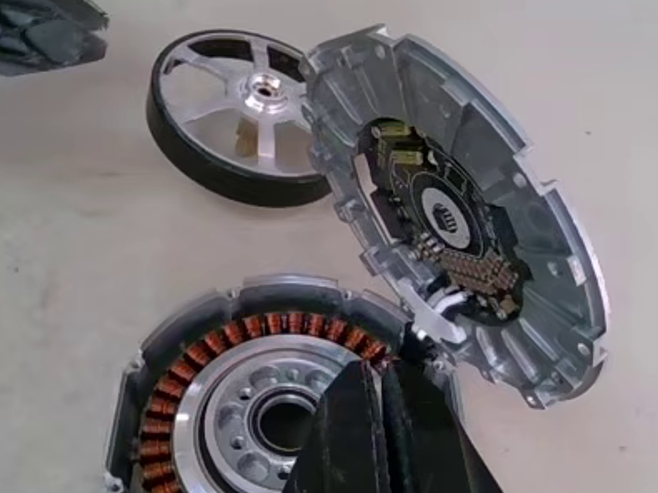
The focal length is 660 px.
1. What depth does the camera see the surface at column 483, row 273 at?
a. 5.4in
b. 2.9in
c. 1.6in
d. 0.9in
a.
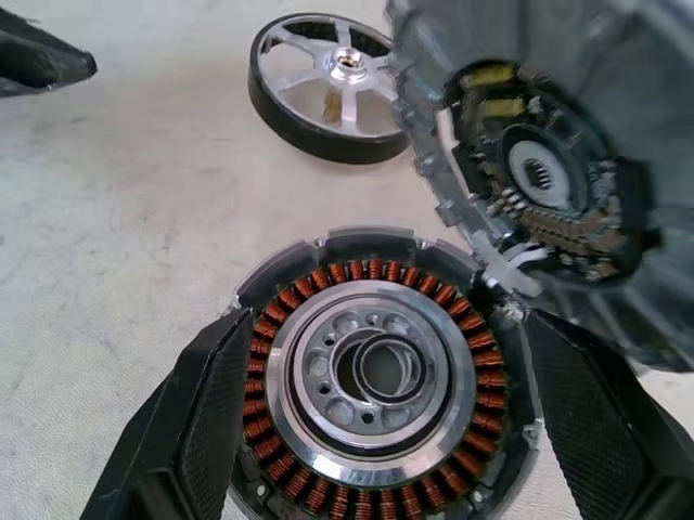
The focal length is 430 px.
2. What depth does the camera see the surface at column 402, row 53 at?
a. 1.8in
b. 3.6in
b.
